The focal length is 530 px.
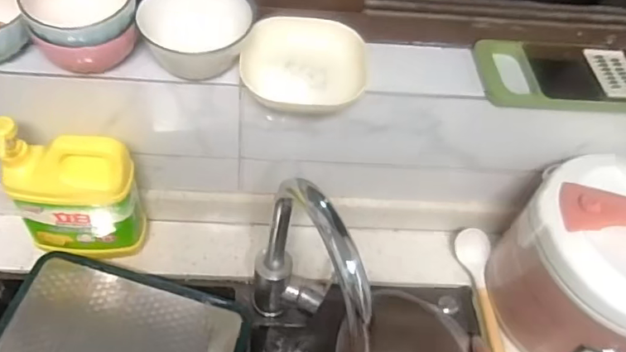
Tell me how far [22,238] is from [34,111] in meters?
0.237

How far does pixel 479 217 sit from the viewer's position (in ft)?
2.654

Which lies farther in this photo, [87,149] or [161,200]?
[161,200]

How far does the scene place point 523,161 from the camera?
734 millimetres

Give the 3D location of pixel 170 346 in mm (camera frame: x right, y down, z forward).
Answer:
(-179, 211, 672)

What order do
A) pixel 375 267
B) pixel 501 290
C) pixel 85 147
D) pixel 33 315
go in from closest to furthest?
pixel 85 147, pixel 33 315, pixel 501 290, pixel 375 267

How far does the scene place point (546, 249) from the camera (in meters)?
0.617

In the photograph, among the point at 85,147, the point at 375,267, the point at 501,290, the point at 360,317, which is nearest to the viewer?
the point at 360,317

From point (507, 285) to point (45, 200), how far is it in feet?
1.921

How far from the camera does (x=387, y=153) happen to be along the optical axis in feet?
2.392

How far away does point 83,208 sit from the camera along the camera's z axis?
0.640 metres

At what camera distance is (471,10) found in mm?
765

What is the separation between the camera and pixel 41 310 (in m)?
0.651

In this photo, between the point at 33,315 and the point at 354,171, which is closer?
the point at 33,315

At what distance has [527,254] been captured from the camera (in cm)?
67.0

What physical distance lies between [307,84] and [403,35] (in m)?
0.176

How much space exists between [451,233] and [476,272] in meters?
0.068

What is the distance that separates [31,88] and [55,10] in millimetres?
121

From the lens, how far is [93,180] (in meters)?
0.613

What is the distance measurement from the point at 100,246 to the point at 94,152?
174 millimetres

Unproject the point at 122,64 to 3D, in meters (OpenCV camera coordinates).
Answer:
(-0.211, -0.125, 0.571)

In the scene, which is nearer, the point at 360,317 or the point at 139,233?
the point at 360,317

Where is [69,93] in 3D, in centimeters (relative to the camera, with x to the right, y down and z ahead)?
(-28.6, -9.8, 60.4)
